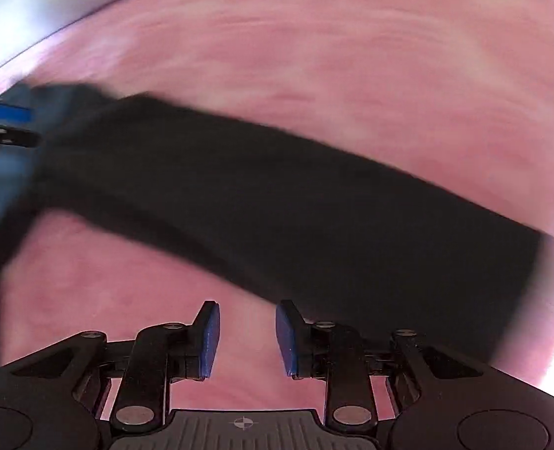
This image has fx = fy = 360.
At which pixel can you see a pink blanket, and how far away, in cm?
(343, 41), 29.5 centimetres

